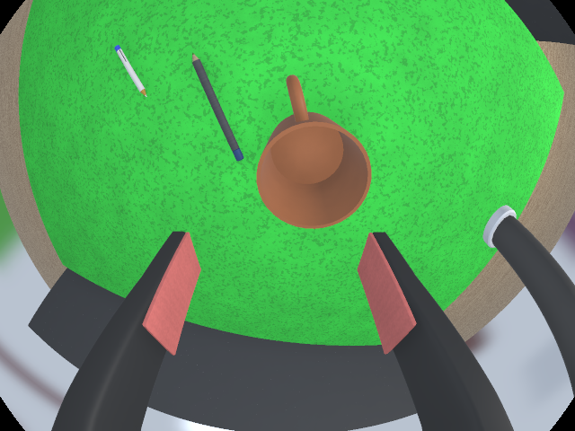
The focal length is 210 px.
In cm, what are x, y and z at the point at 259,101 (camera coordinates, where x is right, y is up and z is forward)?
(-2.9, 11.7, 19.5)

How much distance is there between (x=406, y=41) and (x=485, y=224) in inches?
13.31

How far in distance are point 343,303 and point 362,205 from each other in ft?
0.708

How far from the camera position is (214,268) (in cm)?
32.7

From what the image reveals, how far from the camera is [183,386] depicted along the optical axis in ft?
1.073

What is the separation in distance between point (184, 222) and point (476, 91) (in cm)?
44.5

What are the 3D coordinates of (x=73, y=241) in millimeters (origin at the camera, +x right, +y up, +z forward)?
(-523, -65, 323)

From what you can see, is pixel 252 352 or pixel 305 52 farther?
pixel 252 352

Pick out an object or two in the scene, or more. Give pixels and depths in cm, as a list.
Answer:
- mug (312, 168): 23.0 cm
- pen (216, 108): 19.0 cm

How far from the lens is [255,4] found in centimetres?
13.5

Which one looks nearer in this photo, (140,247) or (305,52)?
(305,52)

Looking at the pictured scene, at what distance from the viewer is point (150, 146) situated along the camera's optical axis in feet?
0.716

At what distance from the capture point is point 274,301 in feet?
1.218

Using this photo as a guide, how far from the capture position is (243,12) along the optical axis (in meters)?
0.140

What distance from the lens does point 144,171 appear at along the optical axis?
0.773ft

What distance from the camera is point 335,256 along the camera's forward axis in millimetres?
306

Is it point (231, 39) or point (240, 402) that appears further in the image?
point (240, 402)

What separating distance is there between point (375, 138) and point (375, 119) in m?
0.022
